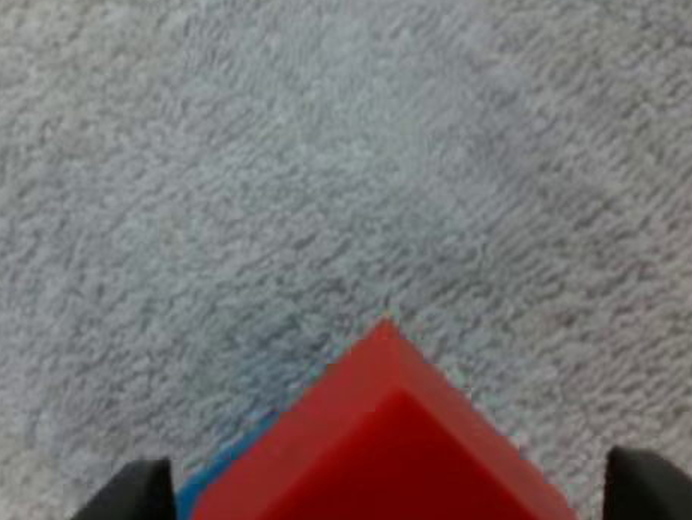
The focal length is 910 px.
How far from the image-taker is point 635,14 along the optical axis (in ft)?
0.622

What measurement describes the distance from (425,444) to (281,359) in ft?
0.305

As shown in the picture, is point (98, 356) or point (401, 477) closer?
point (401, 477)

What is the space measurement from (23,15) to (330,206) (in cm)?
7.6

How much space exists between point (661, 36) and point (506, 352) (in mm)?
71

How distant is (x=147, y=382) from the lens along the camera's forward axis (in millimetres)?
183

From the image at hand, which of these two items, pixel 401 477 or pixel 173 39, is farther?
pixel 173 39

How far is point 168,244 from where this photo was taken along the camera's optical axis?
187 millimetres

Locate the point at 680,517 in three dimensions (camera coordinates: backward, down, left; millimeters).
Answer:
(-94, 27, -34)

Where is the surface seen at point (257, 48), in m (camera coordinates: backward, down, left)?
(-0.192, -0.044, 0.018)

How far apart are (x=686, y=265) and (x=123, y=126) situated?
11.7 centimetres

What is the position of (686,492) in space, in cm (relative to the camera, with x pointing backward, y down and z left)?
(-9.9, 2.5, -3.7)

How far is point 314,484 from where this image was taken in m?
0.093

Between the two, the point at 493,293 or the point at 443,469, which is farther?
the point at 493,293

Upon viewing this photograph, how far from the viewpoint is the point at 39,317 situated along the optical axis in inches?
7.33

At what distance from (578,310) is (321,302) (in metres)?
0.051

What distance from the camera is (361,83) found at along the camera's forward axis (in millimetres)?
190

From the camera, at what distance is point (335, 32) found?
0.192 metres

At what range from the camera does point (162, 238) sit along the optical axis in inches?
7.37

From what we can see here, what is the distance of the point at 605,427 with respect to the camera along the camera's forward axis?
0.178 m
